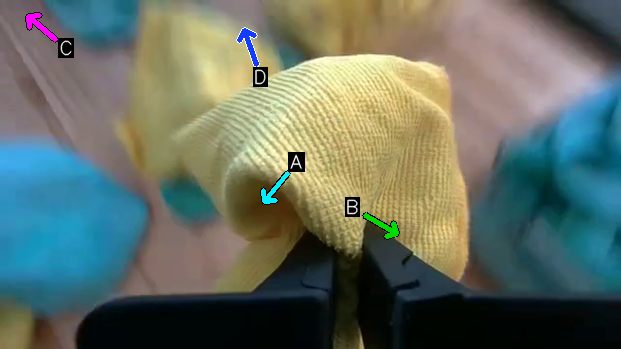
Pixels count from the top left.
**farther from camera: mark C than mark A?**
Yes.

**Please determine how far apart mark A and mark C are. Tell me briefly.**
Around 44.3 centimeters.

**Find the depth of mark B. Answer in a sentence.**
It's 10.4 centimeters away.

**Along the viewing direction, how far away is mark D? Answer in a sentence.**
The camera is 35.2 centimeters from mark D.

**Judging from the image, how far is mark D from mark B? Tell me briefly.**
Looks like 32.6 centimeters.

